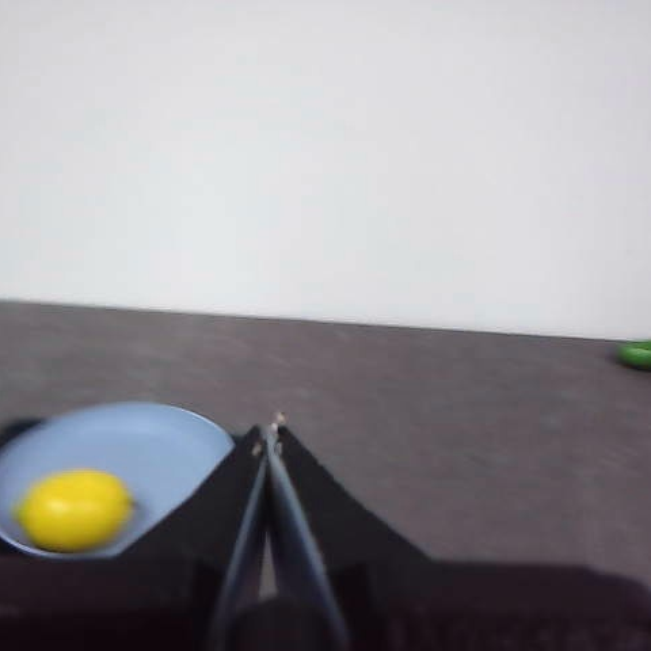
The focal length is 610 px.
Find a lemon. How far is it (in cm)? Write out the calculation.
Pixel: (75, 509)
Opposite edges: (63, 473), (85, 550)
Size in pixels = sqrt((85 - 63)**2 + (550 - 473)**2) = 80 px
Actual size ~ 5.6 cm
Depth = focal length * actual size / size in pixels = 610 * 5.6 / 80 = 42.7 cm
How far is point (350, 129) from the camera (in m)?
0.733
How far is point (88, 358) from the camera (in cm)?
72.6
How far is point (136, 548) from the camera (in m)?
0.082
